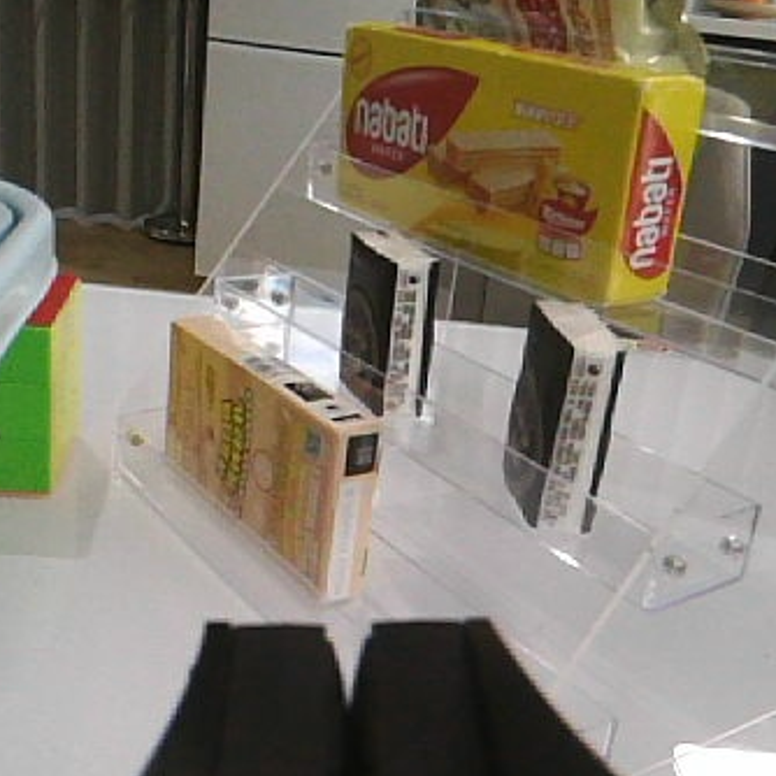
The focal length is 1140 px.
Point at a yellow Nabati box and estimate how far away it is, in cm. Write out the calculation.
Location: (537, 163)
Endpoints: (492, 264), (528, 48)
Size in pixels = √((528 − 492)² + (264 − 48)²) = 219 px
Actual size ≈ 9.3 cm
Distance from the camera = focal length × actual size ÷ size in pixels = 1140 × 9.3 ÷ 219 = 48.4 cm
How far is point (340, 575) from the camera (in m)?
0.496
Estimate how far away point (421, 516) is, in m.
0.599
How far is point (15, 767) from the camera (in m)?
0.395
